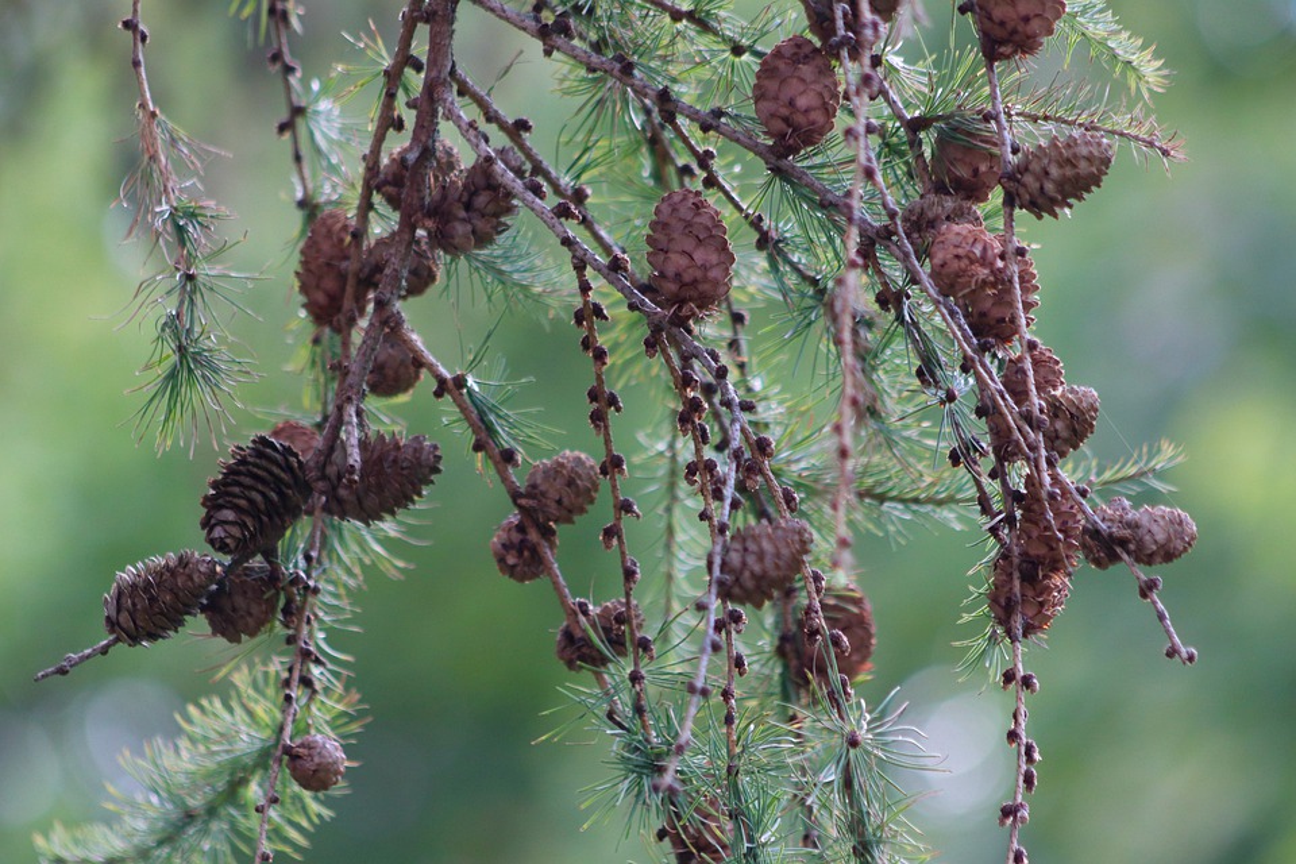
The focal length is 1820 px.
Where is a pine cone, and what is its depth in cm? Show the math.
Location: (689, 253)
Edge pixels: (679, 189), (697, 313)
Size in the image = √((697 - 679)² + (313 - 189)²) = 125 px
Real size ≈ 3.2 cm
Depth = focal length × real size / size in the image = 1820 × 3.2 / 125 = 46.6 cm
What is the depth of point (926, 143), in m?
0.490
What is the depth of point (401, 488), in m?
0.504
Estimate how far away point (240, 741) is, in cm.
55.4
